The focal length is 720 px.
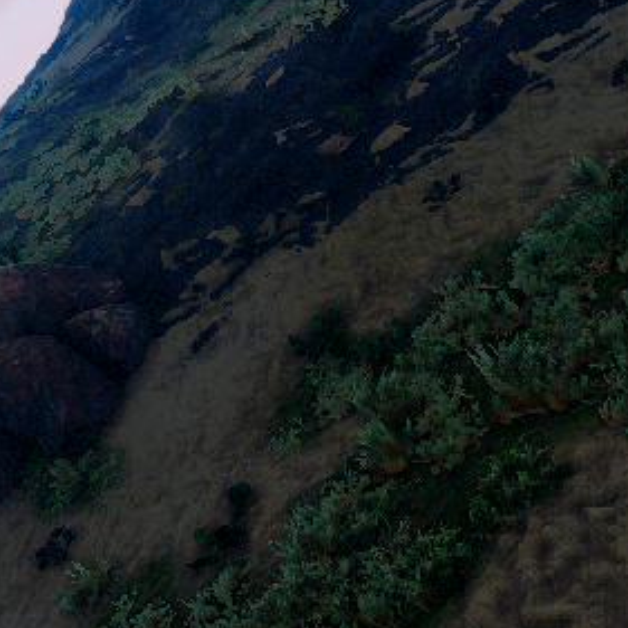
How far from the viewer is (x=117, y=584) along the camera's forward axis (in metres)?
7.57

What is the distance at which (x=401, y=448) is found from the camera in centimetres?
578

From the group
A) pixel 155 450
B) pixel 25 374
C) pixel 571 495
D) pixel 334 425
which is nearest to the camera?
pixel 571 495

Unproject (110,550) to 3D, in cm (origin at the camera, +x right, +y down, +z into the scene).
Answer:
(-234, 267, 826)

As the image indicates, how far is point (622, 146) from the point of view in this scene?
7796 millimetres

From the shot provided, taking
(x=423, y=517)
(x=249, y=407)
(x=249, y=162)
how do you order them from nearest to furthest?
(x=423, y=517) → (x=249, y=407) → (x=249, y=162)

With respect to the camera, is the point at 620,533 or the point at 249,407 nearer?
the point at 620,533

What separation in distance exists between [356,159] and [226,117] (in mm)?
3781

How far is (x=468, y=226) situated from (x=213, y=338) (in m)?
4.16

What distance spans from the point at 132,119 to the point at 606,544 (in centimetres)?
1529

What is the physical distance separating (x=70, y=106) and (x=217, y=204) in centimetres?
1318

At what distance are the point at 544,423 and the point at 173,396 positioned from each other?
20.7 ft

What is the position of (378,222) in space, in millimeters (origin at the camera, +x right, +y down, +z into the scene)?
(897, -1342, 10234)

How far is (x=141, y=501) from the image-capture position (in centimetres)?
873

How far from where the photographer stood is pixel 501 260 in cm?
754

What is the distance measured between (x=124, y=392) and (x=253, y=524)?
5.20m

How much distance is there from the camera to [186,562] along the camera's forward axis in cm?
691

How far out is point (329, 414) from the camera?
23.4ft

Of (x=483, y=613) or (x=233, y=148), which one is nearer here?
(x=483, y=613)

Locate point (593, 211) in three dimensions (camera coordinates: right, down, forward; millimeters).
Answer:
(2611, -996, 6877)

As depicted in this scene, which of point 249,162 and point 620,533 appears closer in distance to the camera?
point 620,533

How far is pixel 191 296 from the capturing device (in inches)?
463

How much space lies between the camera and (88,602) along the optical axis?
24.4 feet
